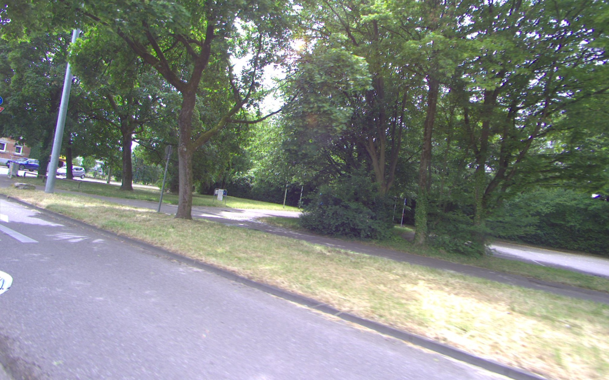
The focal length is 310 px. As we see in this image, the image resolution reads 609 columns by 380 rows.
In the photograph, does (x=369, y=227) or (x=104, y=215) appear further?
(x=369, y=227)

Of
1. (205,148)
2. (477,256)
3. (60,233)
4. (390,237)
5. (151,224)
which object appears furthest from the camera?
(205,148)

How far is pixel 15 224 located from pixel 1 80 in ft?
60.5

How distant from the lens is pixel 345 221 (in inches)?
543

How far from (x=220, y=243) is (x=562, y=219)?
119 feet

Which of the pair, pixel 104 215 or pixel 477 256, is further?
pixel 477 256

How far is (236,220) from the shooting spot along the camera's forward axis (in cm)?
1558

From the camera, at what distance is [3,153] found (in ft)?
138

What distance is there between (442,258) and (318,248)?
553 centimetres

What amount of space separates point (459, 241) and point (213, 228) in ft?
32.1

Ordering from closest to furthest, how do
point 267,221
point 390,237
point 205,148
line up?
1. point 390,237
2. point 267,221
3. point 205,148

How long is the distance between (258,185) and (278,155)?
3393 cm

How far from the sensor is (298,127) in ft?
30.4

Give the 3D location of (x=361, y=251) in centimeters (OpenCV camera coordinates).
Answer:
(195, 179, 1091)

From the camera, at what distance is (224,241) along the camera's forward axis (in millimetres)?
8144

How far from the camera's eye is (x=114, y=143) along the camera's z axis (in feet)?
95.3

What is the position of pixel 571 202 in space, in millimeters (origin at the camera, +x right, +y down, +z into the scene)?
(25563, 376, 30115)

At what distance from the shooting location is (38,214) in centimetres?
962

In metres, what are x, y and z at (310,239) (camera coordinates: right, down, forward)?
(0.17, 1.55, 12.29)

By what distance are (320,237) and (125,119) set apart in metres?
18.1

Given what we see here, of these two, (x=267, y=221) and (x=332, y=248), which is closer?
(x=332, y=248)

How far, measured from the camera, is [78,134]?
21.2m

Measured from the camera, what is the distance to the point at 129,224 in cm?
839
